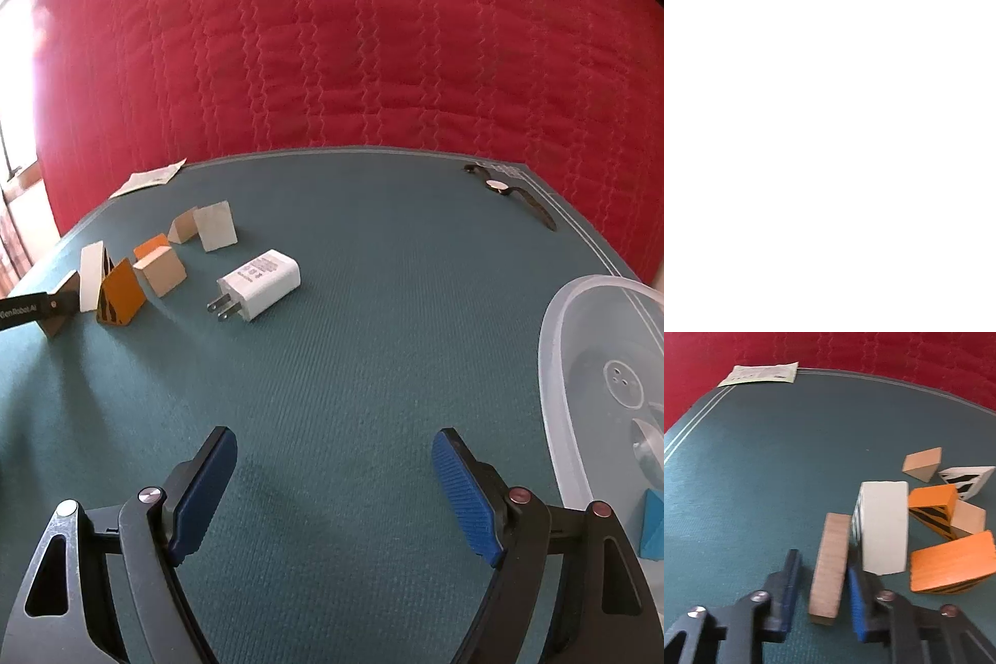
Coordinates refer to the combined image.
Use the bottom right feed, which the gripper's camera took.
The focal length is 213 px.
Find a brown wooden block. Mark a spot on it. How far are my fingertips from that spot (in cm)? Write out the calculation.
Where the fingertips would meet: at (824, 556), depth ≈ 13.1 cm
Brown wooden block: at (829, 564), depth ≈ 10.4 cm
Forward = object depth − fingertip depth = 10.4 − 13.1 = -2.7 cm
Right of the fingertips ≈ 0.2 cm
Down from the fingertips ≈ -0.3 cm
Distance = √(forward² + right² + down²) = √((-2.7)² + 0.2² + (-0.3)²) = 2.7 cm
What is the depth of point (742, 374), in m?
0.350
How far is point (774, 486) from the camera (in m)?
0.173
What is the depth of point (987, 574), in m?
0.092
